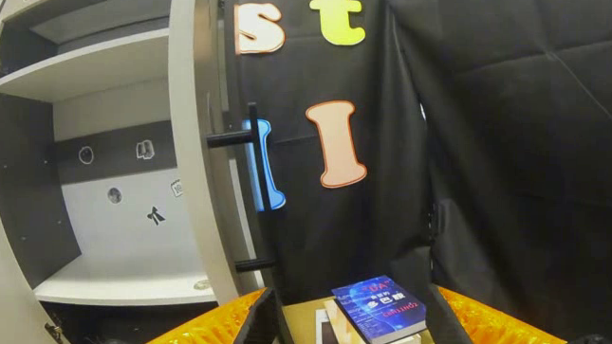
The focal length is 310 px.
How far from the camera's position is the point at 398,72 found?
1.011 meters

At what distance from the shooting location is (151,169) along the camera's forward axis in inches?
23.51

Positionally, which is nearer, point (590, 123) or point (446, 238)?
point (590, 123)

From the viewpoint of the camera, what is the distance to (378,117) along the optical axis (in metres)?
1.038

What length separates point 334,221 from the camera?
0.988 meters

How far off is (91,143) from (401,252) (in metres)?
1.041

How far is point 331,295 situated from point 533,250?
0.691m

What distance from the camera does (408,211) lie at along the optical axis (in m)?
1.015

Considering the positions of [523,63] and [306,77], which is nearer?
[523,63]

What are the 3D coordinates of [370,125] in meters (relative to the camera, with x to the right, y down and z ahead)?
(0.223, -0.184, 1.026)

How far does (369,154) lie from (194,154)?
0.920 m

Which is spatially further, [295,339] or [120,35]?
[295,339]

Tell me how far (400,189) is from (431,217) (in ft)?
0.534

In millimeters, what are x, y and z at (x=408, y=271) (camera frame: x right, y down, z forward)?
(369, 424, 1022)

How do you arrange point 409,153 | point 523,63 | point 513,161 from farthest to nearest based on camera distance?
point 409,153 > point 513,161 > point 523,63

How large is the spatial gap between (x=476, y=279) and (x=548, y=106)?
0.647 meters

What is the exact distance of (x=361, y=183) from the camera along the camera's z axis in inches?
39.91

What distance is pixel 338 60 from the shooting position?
98.2 centimetres

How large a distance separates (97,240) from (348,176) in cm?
78.4

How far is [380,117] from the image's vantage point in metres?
1.037

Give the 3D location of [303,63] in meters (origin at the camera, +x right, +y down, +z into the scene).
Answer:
(-0.018, -0.404, 0.946)

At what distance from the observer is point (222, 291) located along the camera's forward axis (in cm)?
16.4

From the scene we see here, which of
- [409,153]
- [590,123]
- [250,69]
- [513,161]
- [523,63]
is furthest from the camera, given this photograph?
[409,153]
